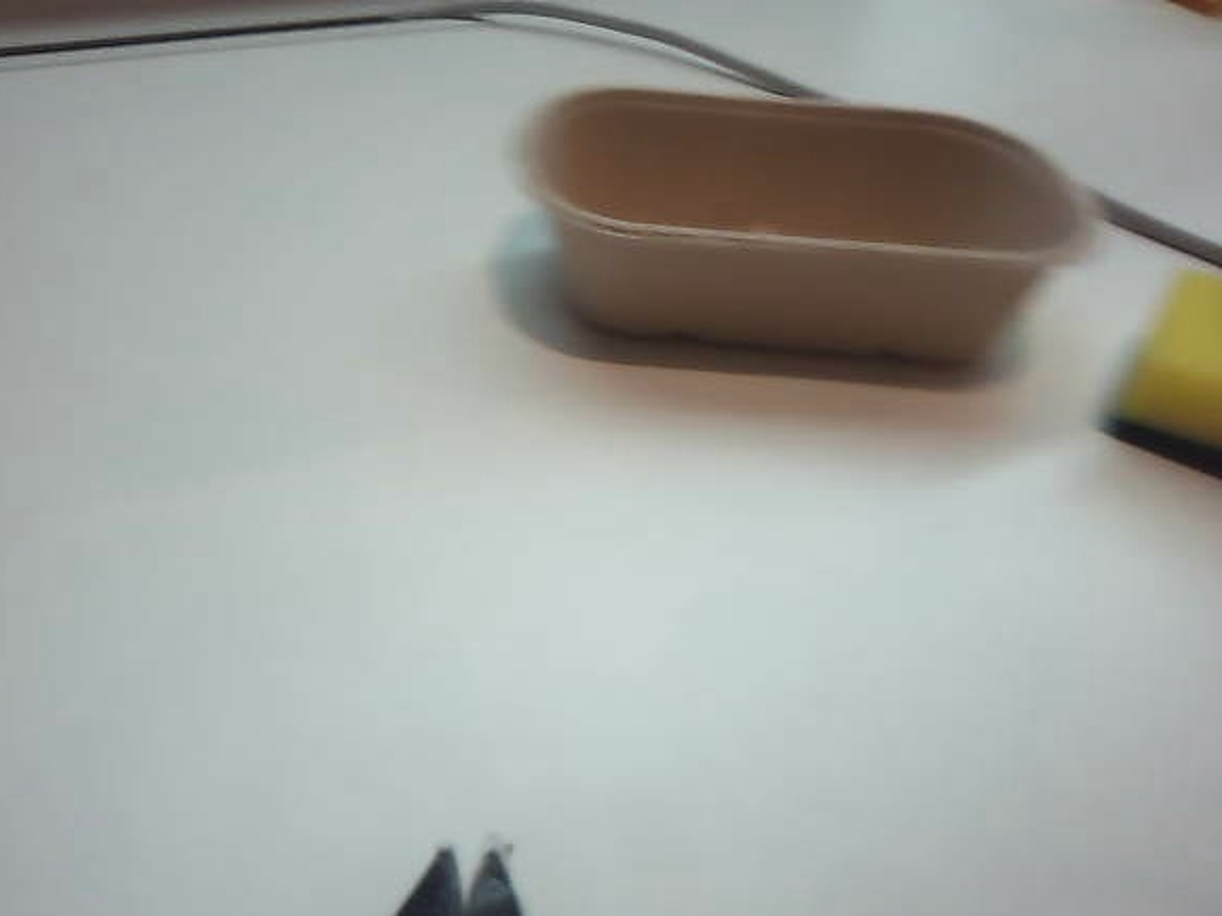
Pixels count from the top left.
Which of the two, the box or the sponge, is further from the camera?
Answer:
The box is further away.
How long is the box from one end to the other? A rough figure will do.
Answer:
164 mm, roughly.
